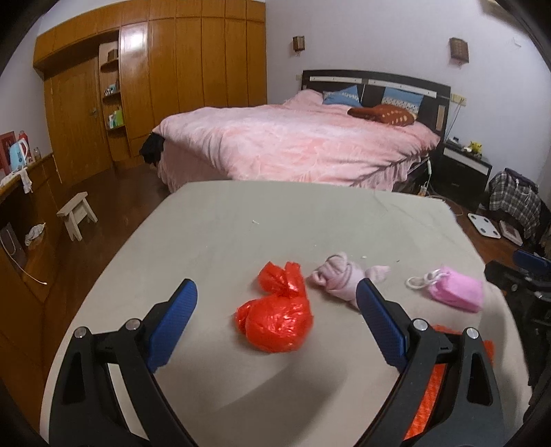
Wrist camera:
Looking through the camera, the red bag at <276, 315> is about 14.1 cm away.
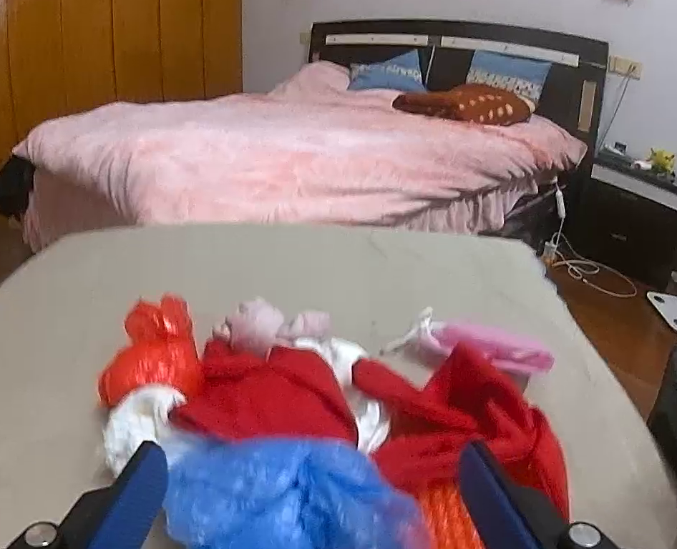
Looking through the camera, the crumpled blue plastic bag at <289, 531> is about 12.3 cm away.
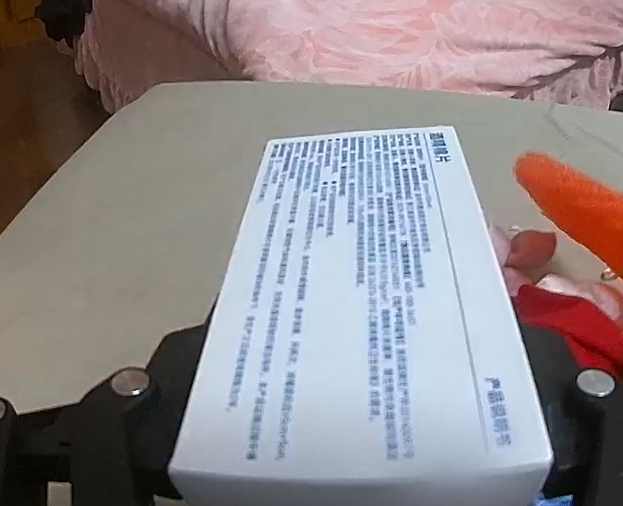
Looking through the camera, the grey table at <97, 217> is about 32.3 cm away.
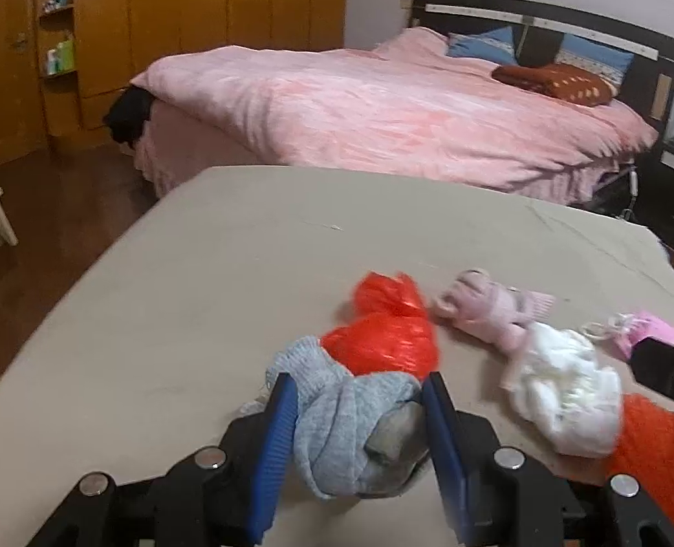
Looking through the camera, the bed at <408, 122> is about 64.5 cm away.
